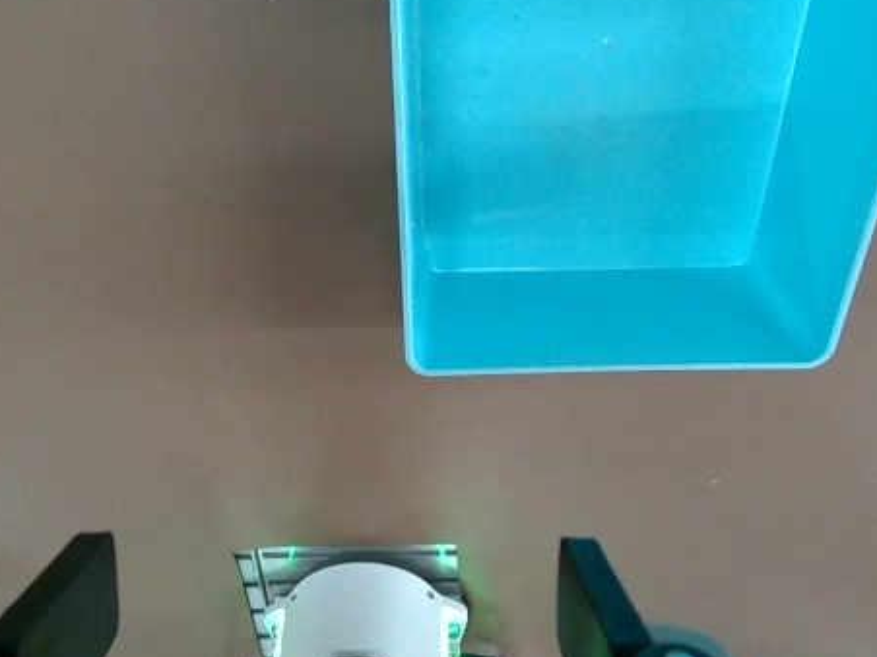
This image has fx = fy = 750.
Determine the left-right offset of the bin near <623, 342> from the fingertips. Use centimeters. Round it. Right 15 cm.
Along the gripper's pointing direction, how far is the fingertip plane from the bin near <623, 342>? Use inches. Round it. ~11 in.
